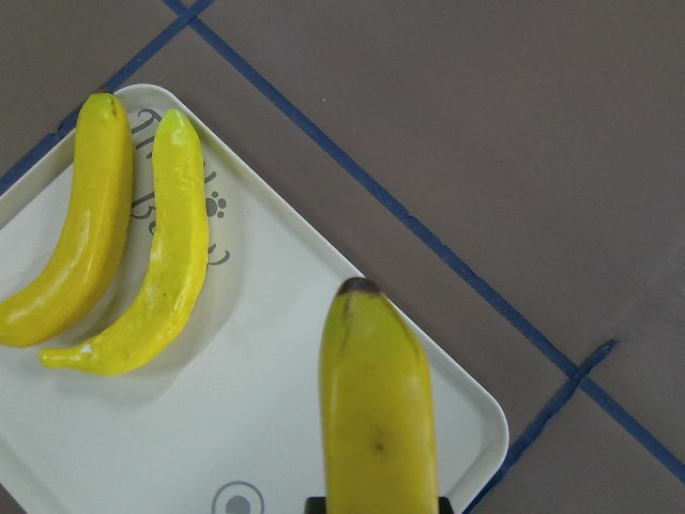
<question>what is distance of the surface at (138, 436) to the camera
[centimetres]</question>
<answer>approximately 34.3 centimetres</answer>
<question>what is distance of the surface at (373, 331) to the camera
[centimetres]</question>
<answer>approximately 14.0 centimetres</answer>
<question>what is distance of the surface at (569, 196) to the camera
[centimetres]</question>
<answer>approximately 37.3 centimetres</answer>
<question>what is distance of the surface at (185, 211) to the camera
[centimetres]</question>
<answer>approximately 33.7 centimetres</answer>
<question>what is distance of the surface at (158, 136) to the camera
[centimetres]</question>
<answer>approximately 34.9 centimetres</answer>
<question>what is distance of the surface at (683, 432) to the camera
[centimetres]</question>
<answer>approximately 34.7 centimetres</answer>
